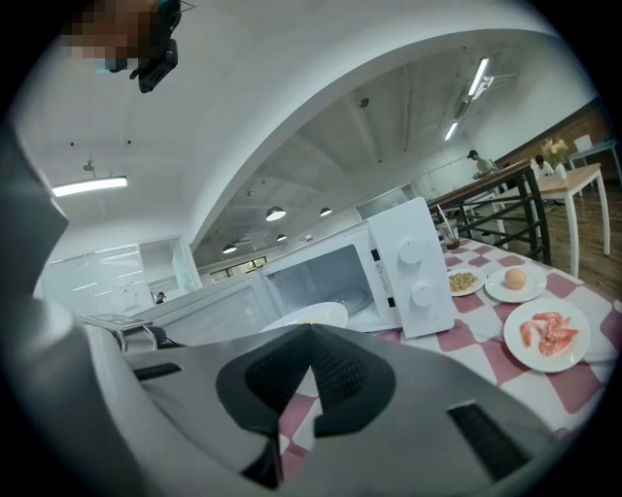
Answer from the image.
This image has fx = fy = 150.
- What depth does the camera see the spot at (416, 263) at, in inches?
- 8 inches.
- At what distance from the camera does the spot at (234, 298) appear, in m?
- 0.34 meters.
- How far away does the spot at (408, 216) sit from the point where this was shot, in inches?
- 8 inches.
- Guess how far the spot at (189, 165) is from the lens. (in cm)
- 213 centimeters.
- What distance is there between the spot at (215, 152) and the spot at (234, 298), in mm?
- 2331 millimeters.
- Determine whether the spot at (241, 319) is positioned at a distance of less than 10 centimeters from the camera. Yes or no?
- No.
